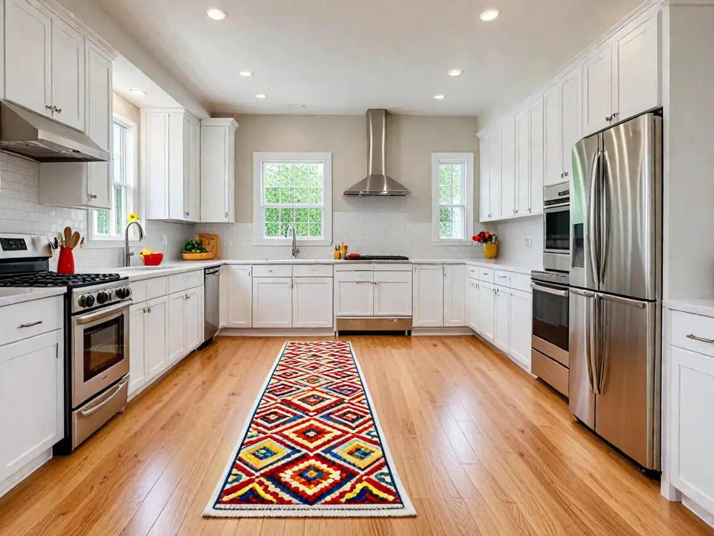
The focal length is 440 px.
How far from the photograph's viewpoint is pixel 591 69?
10.2 ft

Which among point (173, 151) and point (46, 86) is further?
point (173, 151)

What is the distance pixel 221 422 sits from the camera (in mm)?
2749

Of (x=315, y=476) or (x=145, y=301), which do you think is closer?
(x=315, y=476)

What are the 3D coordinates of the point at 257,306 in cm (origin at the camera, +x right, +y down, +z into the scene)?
(-121, 46, 530)

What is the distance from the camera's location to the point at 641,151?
2.22 metres

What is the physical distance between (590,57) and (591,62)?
0.18 ft

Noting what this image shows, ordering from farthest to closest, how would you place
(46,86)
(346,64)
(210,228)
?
(210,228) > (346,64) > (46,86)

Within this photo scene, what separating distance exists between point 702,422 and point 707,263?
76 cm

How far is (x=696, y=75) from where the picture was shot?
84.9 inches

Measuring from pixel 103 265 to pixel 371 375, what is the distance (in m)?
2.53

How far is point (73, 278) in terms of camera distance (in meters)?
2.53

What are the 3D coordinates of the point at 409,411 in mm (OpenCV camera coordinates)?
(352, 972, 2999)

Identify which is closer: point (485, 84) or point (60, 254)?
point (60, 254)

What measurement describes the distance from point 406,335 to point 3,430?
4.23 meters

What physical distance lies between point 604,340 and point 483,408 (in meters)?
0.96

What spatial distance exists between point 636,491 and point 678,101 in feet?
6.05

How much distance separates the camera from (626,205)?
232cm

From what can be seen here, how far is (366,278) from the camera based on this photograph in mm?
5416

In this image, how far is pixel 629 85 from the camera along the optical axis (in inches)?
102

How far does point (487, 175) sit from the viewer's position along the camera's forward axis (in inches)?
220

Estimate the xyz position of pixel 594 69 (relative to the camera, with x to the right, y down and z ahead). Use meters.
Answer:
(1.62, -1.36, 3.06)

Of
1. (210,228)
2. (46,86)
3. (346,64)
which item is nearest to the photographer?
(46,86)
